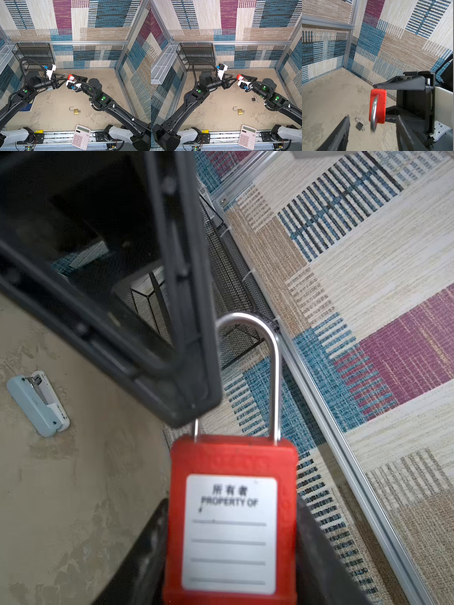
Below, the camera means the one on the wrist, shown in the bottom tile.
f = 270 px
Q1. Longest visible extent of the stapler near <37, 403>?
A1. 4.0 inches

